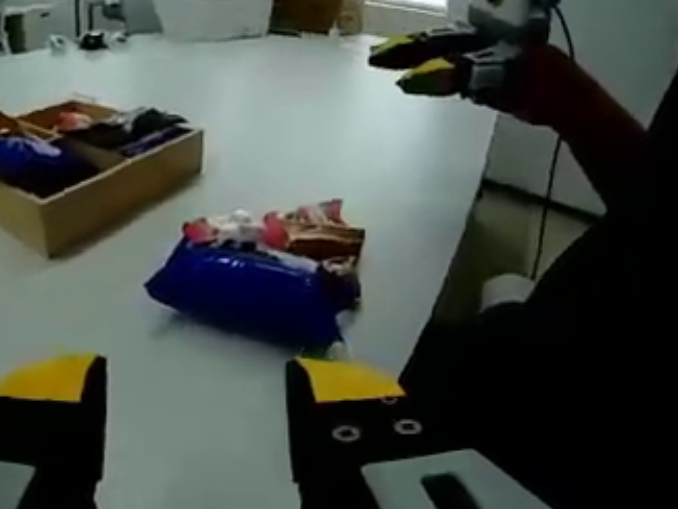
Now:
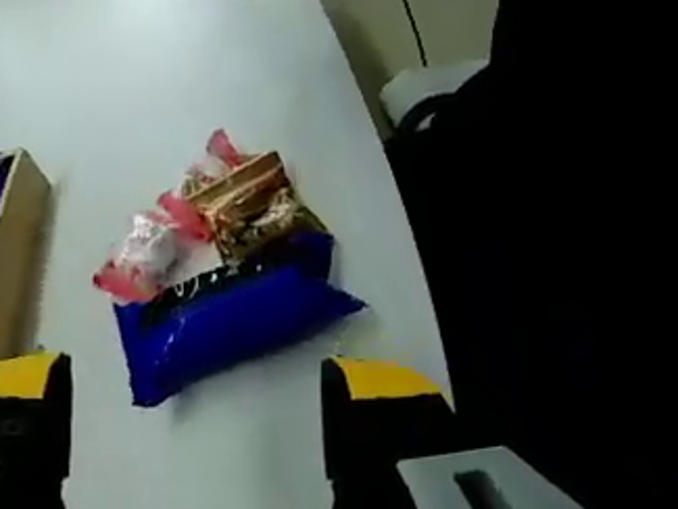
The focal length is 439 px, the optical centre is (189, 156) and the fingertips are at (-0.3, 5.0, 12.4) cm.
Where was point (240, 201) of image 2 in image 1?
[317, 242]
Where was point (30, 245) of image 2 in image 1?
[158, 185]
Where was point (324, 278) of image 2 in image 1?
[334, 312]
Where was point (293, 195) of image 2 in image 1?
[355, 264]
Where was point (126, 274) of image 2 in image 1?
[207, 229]
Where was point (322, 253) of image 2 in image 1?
[343, 295]
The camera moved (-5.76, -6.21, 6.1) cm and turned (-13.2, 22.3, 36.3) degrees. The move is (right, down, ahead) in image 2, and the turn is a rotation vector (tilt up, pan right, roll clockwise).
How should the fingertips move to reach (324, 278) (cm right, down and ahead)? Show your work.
In image 1: (334, 312)
Lens distortion: too large to triangulate
Estimated depth ~ 20.8 cm
Right of the camera ~ 6.8 cm
Down from the camera ~ 6.2 cm
From the fingertips = (right, down, depth) - fingertips = (6.8, 6.2, 20.8) - (-0.3, 5.0, 12.4) = (7.1, 1.2, 8.4) cm
Would closing now pinch that exact spot? no
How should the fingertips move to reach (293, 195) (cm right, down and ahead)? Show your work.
In image 1: (355, 264)
Lens distortion: too large to triangulate
Estimated depth ~ 26.4 cm
Right of the camera ~ 6.4 cm
Down from the camera ~ 2.4 cm
From the fingertips = (right, down, depth) - fingertips = (6.4, 2.4, 26.4) - (-0.3, 5.0, 12.4) = (6.7, -2.6, 14.0) cm
Would closing now pinch that exact spot? no
